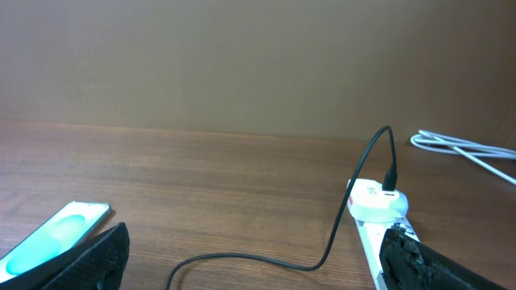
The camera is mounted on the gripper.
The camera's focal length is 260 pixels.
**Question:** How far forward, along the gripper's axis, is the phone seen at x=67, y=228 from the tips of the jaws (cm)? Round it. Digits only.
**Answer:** 19

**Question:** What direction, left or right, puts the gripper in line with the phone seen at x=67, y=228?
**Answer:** left

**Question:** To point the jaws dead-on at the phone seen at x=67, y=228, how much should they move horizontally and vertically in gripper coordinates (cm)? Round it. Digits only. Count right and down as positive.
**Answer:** (-25, 17)

